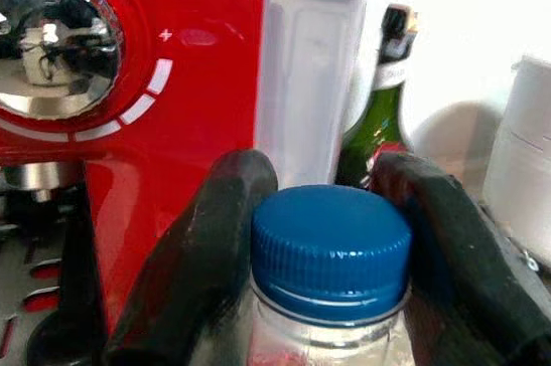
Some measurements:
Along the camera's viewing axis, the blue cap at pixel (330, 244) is 2.6 inches out.
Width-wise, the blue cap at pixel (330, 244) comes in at 1.1 inches.
